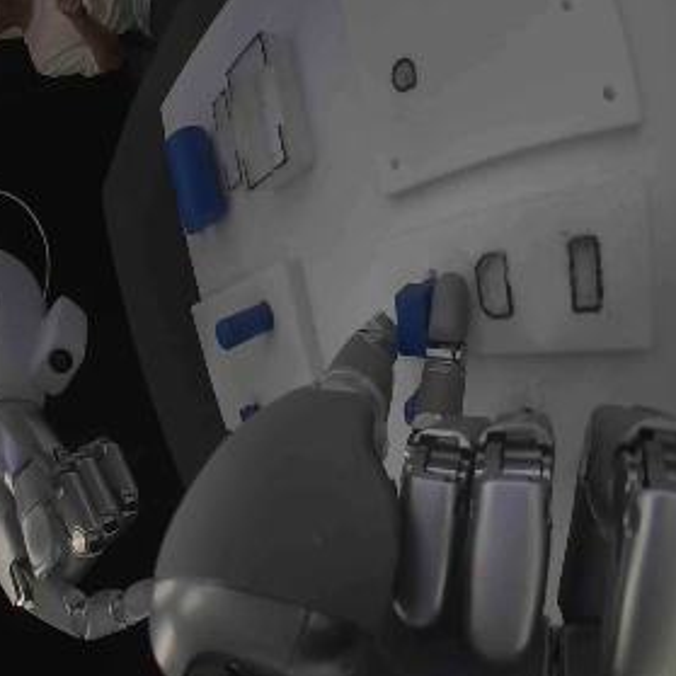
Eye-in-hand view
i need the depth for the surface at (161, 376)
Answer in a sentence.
The surface at (161, 376) appears at a camera distance of 18.0 inches.
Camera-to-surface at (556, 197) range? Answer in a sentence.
The estimated depth of the surface at (556, 197) from the camera is 3.8 inches.
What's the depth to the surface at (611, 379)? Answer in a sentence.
From the viewpoint of this photo, the surface at (611, 379) is 3.9 inches away.
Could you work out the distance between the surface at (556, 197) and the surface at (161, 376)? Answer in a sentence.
Going straight from the surface at (556, 197) to the surface at (161, 376) covers 19.8 inches.
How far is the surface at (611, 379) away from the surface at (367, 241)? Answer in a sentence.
The actual distance between the surface at (611, 379) and the surface at (367, 241) is close to 4.8 inches.
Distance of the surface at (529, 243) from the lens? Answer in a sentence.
The surface at (529, 243) lies at roughly 4.2 inches from the camera.
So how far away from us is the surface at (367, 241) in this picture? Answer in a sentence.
Relative to the camera, the surface at (367, 241) sits at a depth of 6.4 inches.
